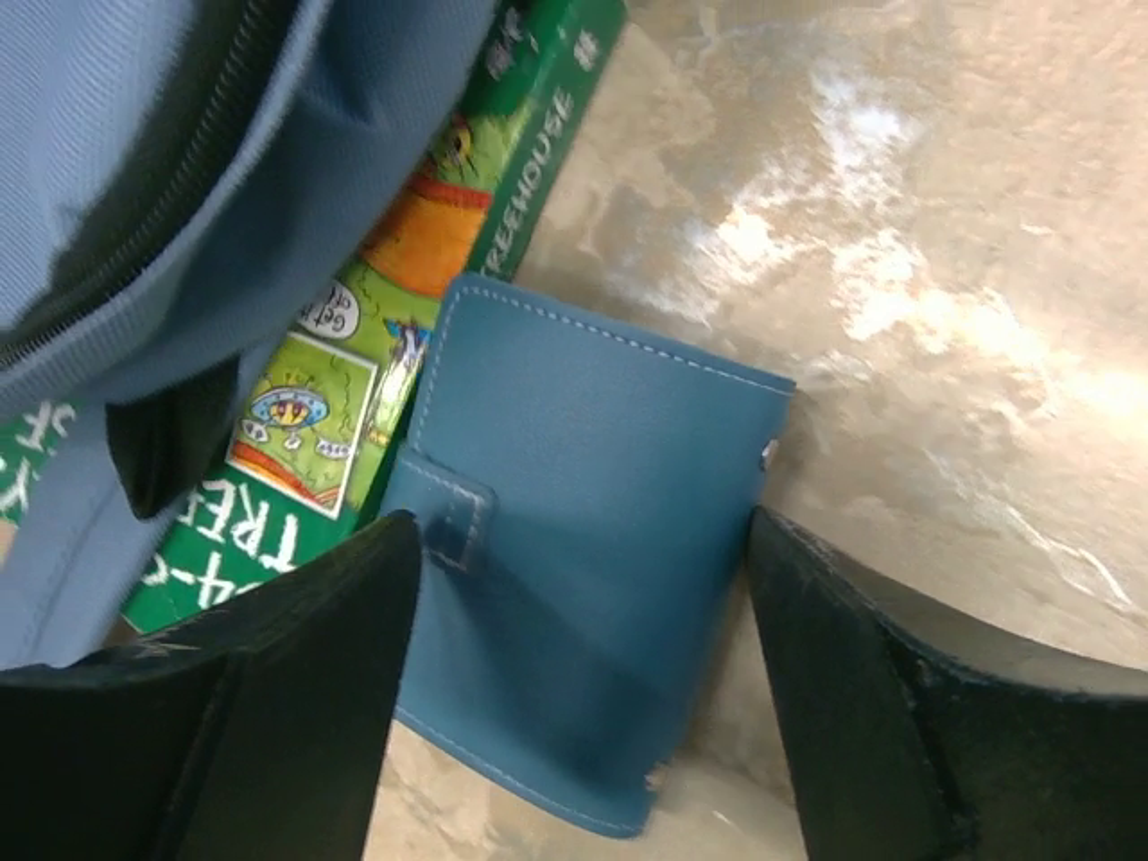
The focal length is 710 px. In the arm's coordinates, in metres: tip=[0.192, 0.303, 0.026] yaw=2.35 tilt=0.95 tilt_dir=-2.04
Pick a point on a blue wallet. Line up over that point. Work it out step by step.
Blue wallet: at (592, 540)
Where the gripper would land: (581, 526)
Offset right in the image ≈ 0.008 m
Offset up in the image ≈ -0.001 m
Image right, in the arm's axes = (cos(yaw), sin(yaw)) = (cos(2.35), sin(2.35)) = (-0.703, 0.711)
Image up, in the arm's axes = (-sin(yaw), cos(yaw)) = (-0.711, -0.703)
Move = offset right * image right + offset up * image up = 0.008 * (-0.703, 0.711) + (-0.001) * (-0.711, -0.703) = (-0.005, 0.006) m
Target = tip + move = (0.192, 0.303) + (-0.005, 0.006) = (0.187, 0.309) m
Length of the move = sqrt((-0.005)^2 + 0.006^2) = 0.008 m
Already lined up (within 0.02 m)? 0.008 < 0.02, so yes
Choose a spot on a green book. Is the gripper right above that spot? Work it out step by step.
Green book: at (332, 451)
Where the gripper would land: (581, 526)
Offset right in the image ≈ -0.059 m
Offset up in the image ≈ 0.015 m
Image right, in the arm's axes = (cos(yaw), sin(yaw)) = (cos(2.35), sin(2.35)) = (-0.703, 0.711)
Image up, in the arm's axes = (-sin(yaw), cos(yaw)) = (-0.711, -0.703)
Move = offset right * image right + offset up * image up = -0.059 * (-0.703, 0.711) + 0.015 * (-0.711, -0.703) = (0.031, -0.052) m
Target = tip + move = (0.192, 0.303) + (0.031, -0.052) = (0.223, 0.251) m
Length of the move = sqrt(0.031^2 + (-0.052)^2) = 0.061 m
Lined up (within 0.02 m)? 0.061 >= 0.02, so no
